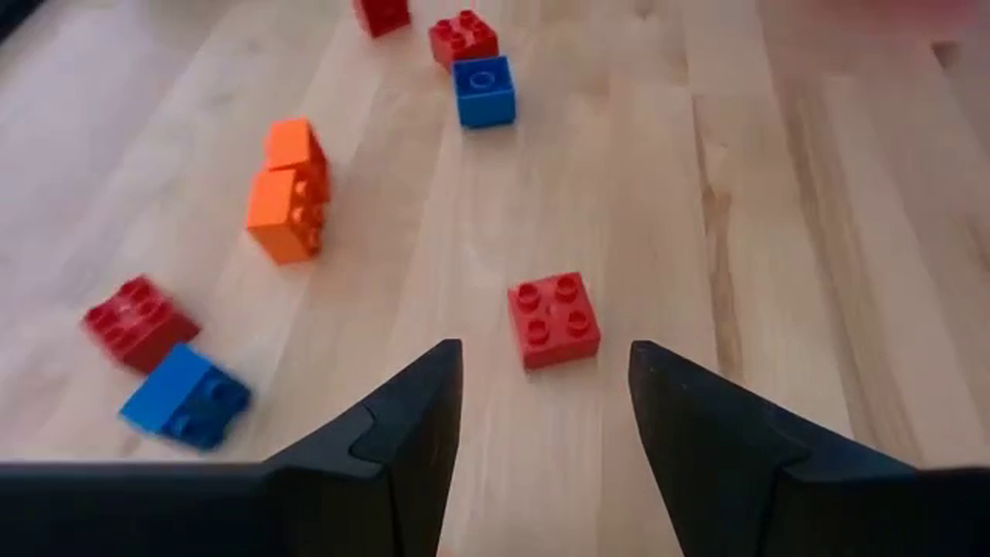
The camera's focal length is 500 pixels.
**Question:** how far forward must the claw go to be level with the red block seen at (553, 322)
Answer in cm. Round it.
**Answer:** about 9 cm

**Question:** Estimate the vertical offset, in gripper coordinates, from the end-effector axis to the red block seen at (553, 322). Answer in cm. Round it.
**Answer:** down by 3 cm

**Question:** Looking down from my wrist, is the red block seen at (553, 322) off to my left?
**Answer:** no

